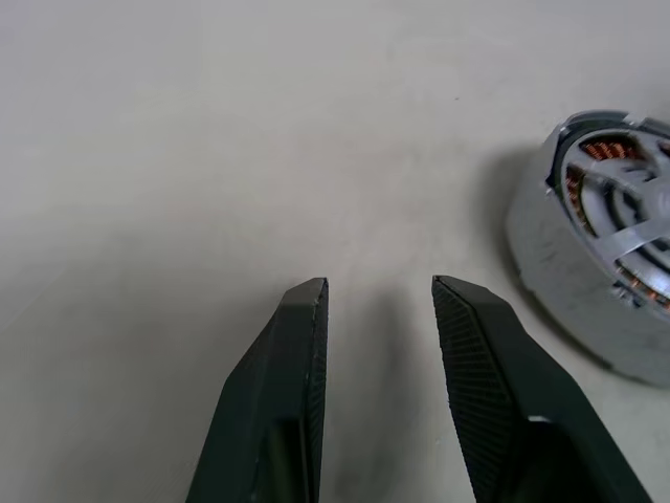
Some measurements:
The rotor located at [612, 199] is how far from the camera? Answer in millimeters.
128
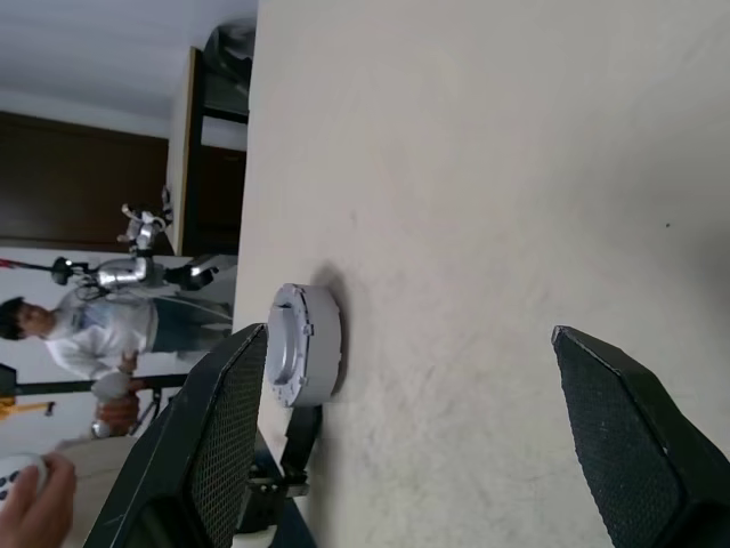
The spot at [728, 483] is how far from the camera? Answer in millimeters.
60
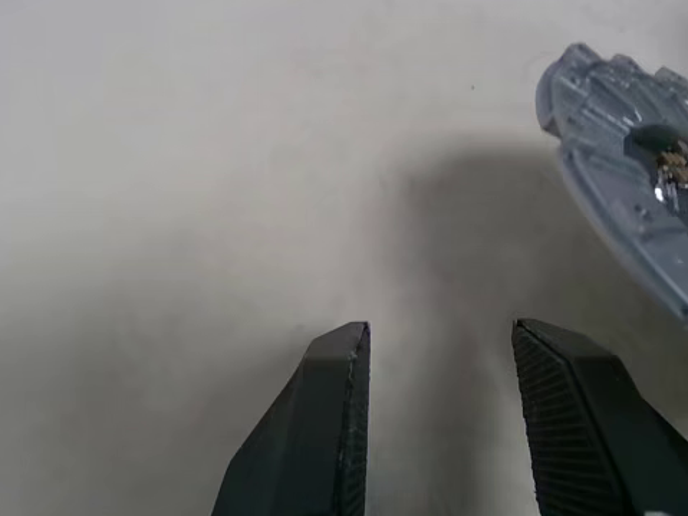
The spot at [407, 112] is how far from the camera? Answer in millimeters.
157
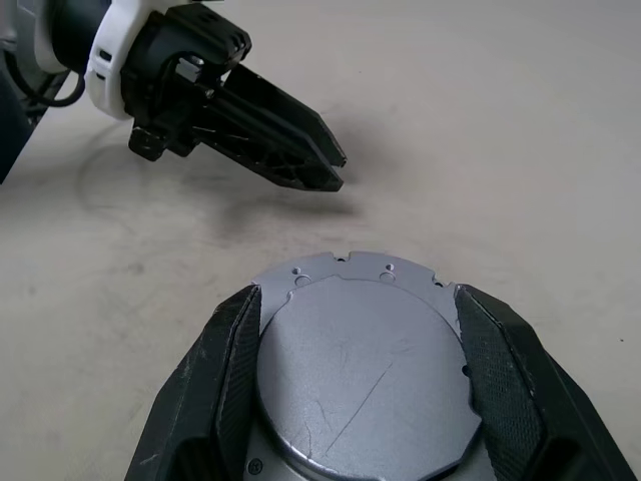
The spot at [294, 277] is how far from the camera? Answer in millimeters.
114
